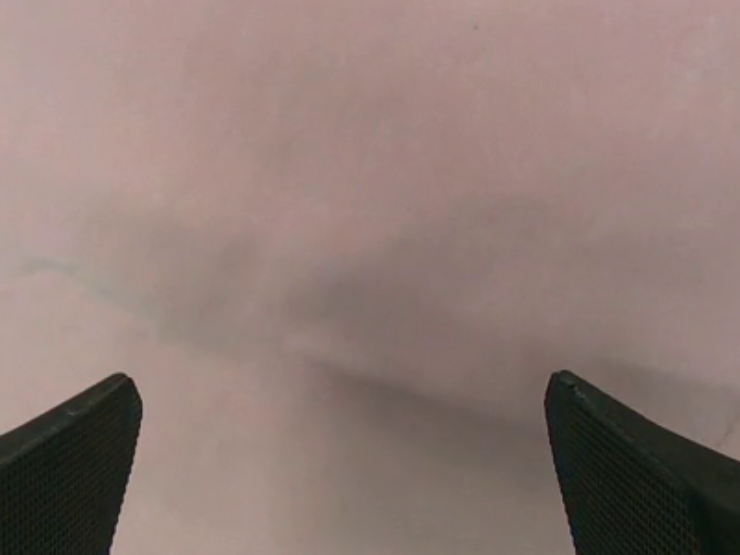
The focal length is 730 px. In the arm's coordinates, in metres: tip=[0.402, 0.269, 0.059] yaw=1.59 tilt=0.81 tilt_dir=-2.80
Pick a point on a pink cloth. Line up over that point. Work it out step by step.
Pink cloth: at (339, 141)
Spot straight below the gripper: (395, 350)
Error right in the image ≈ -0.014 m
Error up in the image ≈ 0.053 m
Image right, in the arm's axes = (cos(yaw), sin(yaw)) = (cos(1.59), sin(1.59)) = (-0.019, 1.000)
Image up, in the arm's axes = (-sin(yaw), cos(yaw)) = (-1.000, -0.019)
Move = error right × image right + error up × image up = -0.014 × (-0.019, 1.000) + 0.053 × (-1.000, -0.019) = (-0.053, -0.015) m
Goal = tip + move = (0.402, 0.269) + (-0.053, -0.015) = (0.349, 0.254) m
Length of the move = √((-0.053)² + (-0.015)²) = 0.055 m
Lined up before the move (within 0.02 m)? 0.055 ≥ 0.02, so no
